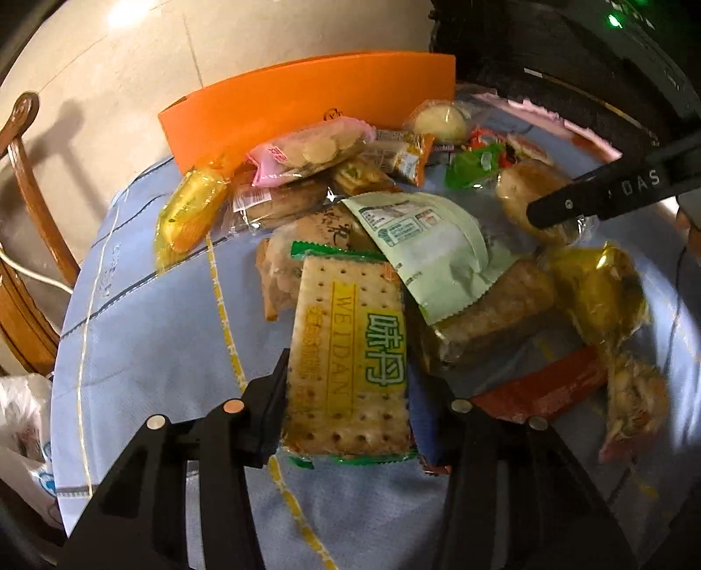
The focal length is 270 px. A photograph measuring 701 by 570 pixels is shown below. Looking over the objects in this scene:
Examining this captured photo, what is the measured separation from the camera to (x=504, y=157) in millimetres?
209

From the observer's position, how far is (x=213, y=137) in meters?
0.194

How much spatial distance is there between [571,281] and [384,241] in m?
0.110

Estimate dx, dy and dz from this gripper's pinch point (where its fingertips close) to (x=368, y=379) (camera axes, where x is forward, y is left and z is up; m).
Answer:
(-0.031, -0.009, 0.000)

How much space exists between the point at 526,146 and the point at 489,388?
293 millimetres

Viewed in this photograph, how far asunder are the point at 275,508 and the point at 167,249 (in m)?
0.198

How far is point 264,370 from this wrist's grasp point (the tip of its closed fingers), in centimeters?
4.3

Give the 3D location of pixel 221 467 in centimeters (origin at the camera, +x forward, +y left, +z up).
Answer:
(5.1, 3.1, -4.4)

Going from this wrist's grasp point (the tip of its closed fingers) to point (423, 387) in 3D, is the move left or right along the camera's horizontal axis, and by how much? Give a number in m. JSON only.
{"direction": "right", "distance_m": 0.028}

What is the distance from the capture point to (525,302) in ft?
0.378

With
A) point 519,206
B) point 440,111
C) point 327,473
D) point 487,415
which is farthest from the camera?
point 440,111

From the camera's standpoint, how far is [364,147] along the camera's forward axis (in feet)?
0.607

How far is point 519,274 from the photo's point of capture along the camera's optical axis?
0.124 m

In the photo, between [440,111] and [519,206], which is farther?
[440,111]

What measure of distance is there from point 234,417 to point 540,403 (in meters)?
0.124

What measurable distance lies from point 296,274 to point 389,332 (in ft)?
0.195

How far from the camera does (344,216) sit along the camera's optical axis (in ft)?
0.510

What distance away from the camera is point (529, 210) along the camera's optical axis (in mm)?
136

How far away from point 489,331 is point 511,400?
0.034m

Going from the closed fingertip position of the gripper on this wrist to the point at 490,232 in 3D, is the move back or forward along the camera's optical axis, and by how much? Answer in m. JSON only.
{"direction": "forward", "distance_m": 0.045}

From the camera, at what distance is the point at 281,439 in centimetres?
8.3

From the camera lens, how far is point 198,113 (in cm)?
17.1

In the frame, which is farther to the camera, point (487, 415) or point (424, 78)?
point (424, 78)

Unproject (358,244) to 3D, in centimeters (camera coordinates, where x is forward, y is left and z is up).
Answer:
(14.5, -0.7, 2.5)

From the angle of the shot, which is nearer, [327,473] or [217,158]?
[327,473]

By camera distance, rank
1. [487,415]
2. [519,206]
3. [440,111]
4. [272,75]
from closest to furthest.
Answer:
[487,415] → [519,206] → [272,75] → [440,111]

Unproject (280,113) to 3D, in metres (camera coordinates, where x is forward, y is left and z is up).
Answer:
(0.206, 0.061, 0.163)
